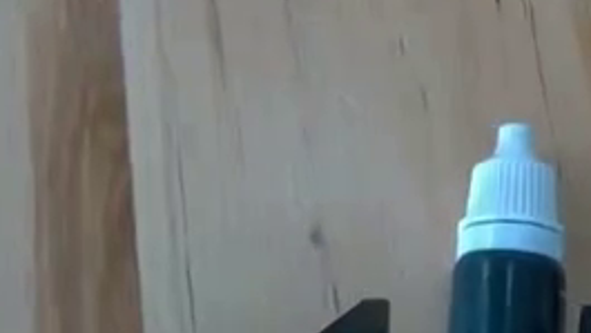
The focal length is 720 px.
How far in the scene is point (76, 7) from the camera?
5.94 inches

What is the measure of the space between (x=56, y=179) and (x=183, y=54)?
0.033 m

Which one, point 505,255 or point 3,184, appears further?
point 3,184

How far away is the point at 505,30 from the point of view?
14.6 cm

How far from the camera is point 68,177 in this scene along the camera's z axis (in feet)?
0.455

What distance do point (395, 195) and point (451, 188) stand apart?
0.011 metres

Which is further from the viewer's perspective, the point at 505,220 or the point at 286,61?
the point at 286,61

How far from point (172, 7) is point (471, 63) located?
6.0cm

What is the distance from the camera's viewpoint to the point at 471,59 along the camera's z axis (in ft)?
0.473

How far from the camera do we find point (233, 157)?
13.9 cm

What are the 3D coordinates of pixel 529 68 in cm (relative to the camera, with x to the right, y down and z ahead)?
(4.8, -2.0, 14.3)

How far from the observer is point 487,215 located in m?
0.116

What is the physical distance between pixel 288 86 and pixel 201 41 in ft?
0.063

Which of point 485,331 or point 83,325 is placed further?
point 83,325

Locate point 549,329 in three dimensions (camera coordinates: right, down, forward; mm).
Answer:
(40, 26, 108)

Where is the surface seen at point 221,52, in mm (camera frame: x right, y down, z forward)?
(-13, -22, 146)

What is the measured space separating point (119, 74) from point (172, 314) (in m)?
0.047

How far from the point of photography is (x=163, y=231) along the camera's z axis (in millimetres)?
134

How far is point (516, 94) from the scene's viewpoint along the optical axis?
0.141 m

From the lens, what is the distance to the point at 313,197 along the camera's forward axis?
0.135 metres
